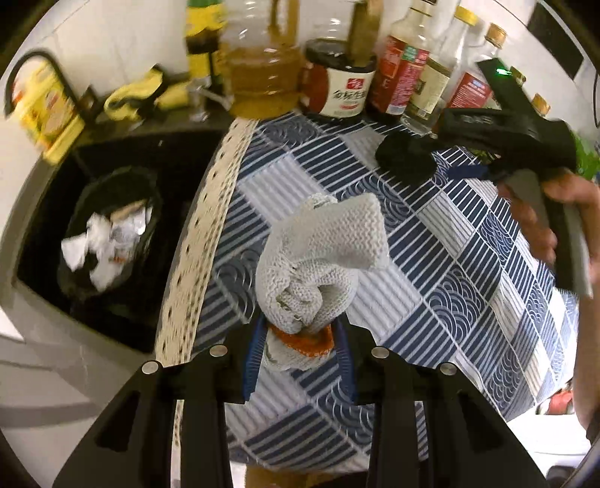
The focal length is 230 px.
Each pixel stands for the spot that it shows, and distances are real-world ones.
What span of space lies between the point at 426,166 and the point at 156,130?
1.335ft

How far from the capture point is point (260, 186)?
25.0cm

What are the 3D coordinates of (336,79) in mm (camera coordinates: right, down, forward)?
(45, -214, 231)

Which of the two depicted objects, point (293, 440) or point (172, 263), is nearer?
point (293, 440)

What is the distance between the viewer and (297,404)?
0.552 feet

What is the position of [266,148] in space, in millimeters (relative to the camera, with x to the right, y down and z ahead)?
(-44, -130, 273)

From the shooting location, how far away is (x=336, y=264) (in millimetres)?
91

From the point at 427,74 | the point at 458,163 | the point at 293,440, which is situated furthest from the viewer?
the point at 458,163

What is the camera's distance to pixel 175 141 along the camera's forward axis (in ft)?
1.00

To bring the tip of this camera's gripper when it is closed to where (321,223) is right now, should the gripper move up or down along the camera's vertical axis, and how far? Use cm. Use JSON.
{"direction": "up", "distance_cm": 4.5}

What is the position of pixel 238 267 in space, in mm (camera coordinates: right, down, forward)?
(-59, 16, 213)

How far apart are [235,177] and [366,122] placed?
0.734 feet

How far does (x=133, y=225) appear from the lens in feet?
0.99

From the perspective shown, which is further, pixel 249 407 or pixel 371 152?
pixel 371 152

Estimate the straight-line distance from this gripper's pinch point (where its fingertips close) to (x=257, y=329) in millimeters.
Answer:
41

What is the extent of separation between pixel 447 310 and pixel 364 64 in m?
0.31

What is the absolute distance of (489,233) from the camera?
0.844ft

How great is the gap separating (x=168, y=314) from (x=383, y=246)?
0.20m

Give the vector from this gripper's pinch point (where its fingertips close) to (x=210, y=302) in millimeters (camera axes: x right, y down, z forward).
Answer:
(-83, 13, 66)

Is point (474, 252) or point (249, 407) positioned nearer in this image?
point (249, 407)

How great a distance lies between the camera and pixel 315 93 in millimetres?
264

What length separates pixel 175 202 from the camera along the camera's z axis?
291mm

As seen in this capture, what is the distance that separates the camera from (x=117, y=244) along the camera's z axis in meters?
0.30

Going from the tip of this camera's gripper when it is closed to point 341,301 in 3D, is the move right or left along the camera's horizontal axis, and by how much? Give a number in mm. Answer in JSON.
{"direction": "right", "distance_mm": 18}

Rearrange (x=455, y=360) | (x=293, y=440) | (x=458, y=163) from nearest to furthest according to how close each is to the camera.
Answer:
(x=293, y=440) < (x=455, y=360) < (x=458, y=163)

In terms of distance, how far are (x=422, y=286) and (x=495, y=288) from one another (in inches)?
5.11

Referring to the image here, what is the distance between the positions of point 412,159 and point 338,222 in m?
0.22
